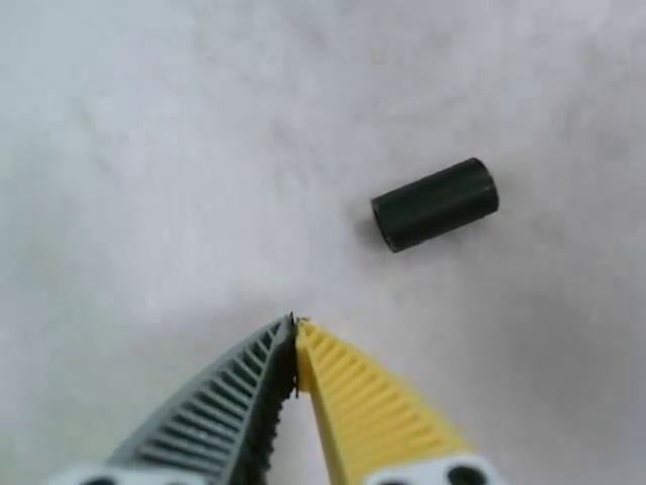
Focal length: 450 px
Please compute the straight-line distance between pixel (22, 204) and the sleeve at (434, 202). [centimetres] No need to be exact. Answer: 14 centimeters.
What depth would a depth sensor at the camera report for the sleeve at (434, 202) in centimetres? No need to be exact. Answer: 13 centimeters.
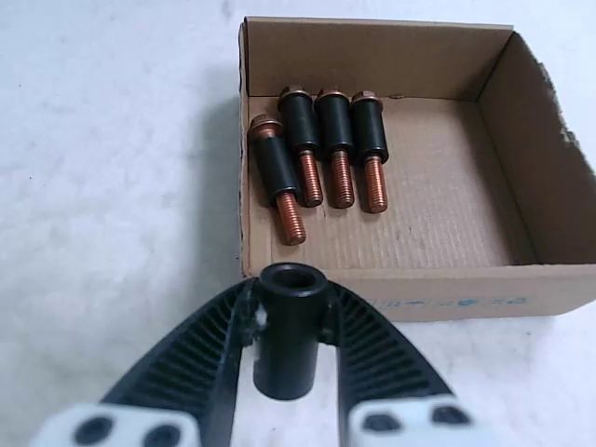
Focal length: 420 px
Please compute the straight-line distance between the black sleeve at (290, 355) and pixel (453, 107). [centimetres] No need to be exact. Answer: 20 centimeters.
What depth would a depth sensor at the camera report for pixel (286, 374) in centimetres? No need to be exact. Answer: 13 centimeters.
